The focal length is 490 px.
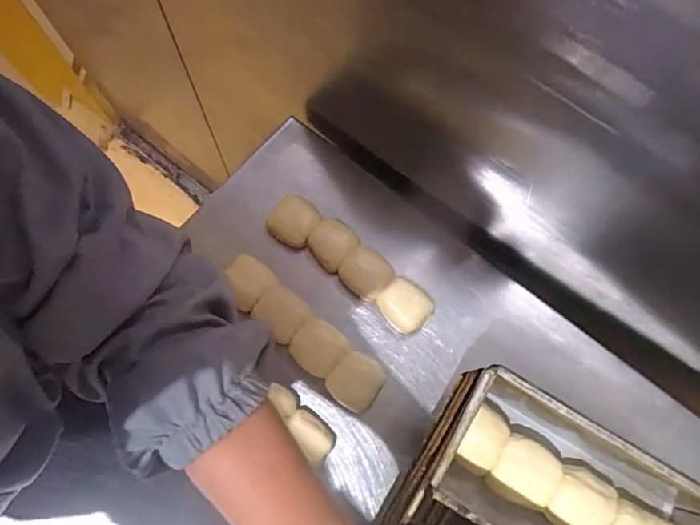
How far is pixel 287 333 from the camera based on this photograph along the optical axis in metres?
0.52

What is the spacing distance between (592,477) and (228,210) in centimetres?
44.6

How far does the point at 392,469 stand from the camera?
50.0cm

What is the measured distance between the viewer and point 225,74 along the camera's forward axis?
70.2 centimetres

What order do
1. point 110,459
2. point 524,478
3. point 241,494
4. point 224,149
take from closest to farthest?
point 241,494, point 524,478, point 110,459, point 224,149

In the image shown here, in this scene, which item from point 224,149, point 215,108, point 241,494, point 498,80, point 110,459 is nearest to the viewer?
point 241,494

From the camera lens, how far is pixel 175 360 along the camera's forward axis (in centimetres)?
28.3

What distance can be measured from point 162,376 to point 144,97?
3.391ft

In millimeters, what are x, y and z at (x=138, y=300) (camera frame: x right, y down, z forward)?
(-130, 23, 301)

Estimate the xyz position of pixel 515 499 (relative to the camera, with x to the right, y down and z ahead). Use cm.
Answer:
(13.1, 18.9, 38.9)

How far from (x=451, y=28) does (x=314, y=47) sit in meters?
0.16

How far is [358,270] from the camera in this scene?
541 mm

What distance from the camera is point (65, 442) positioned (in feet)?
1.59

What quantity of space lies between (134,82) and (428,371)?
3.172 ft

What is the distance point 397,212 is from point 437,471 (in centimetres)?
32.5

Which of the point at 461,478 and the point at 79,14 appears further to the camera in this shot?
the point at 79,14

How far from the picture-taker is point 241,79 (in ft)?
2.24

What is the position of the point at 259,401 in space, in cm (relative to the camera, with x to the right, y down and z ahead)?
(-5.5, 8.5, 30.0)

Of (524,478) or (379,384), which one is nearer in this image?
(524,478)

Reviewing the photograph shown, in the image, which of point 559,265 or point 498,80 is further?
point 498,80

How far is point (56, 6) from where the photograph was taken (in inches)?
38.42

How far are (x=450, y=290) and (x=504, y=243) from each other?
8.2cm

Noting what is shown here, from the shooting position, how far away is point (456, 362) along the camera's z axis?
523 mm
